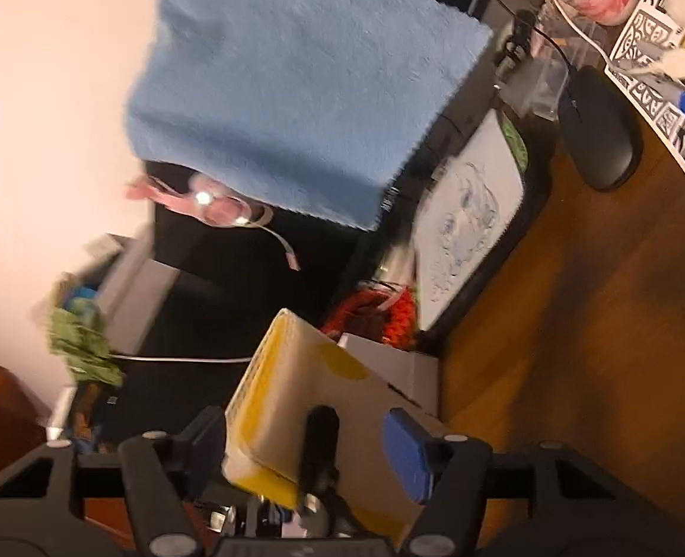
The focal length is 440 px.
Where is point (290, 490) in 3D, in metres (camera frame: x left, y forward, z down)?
(0.021, 0.171, 0.090)

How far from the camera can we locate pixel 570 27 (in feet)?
1.048

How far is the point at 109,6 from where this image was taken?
0.528m

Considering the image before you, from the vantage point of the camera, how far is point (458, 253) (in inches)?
17.56

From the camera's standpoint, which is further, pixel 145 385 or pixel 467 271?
pixel 145 385

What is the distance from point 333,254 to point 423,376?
267mm

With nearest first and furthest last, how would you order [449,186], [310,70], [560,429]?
[560,429] → [310,70] → [449,186]

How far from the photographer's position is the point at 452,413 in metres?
0.408

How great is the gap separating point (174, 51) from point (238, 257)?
1.165 ft

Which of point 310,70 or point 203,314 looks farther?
point 203,314

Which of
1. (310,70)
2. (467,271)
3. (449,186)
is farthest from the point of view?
(449,186)

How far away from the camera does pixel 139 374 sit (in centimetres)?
65.8

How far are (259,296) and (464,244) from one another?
433 mm

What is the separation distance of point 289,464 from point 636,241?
0.235 meters

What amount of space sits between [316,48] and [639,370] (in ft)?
1.421

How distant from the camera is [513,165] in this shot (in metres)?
0.365

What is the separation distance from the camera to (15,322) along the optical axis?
1291 mm

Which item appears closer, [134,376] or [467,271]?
[467,271]

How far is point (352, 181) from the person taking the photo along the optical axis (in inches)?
22.02

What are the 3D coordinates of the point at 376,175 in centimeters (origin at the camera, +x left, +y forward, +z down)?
(-4.4, 55.5, -13.2)

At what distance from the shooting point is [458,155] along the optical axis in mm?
549

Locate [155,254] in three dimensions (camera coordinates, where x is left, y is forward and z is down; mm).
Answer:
(338, 753, -48)

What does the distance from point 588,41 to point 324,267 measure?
0.501 metres
